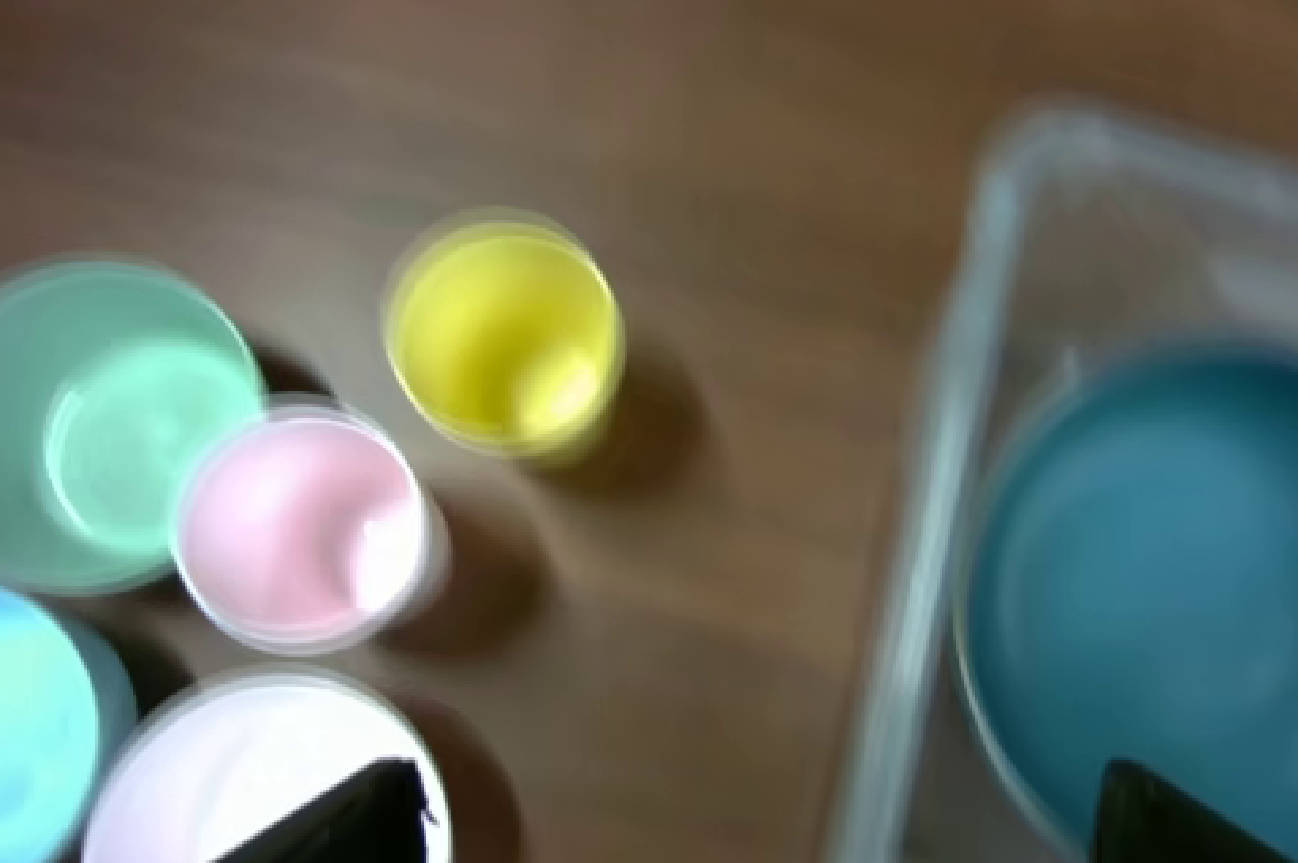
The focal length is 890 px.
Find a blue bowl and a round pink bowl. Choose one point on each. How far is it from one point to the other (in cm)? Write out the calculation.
Blue bowl: at (1231, 592), depth ≈ 36.7 cm
Round pink bowl: at (308, 546), depth ≈ 34.9 cm
Offset across the image ≈ 37.8 cm
Depth offset = 36.7 - 34.9 = 1.8 cm
Straight-line distance = sqrt(offset across the image^2 + depth offset^2) = sqrt(37.8^2 + 1.8^2) = 37.8 cm
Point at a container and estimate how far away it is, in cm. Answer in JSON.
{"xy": [85, 378], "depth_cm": 36.0}
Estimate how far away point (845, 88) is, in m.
0.418
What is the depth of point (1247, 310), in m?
0.345
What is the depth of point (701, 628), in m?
0.370
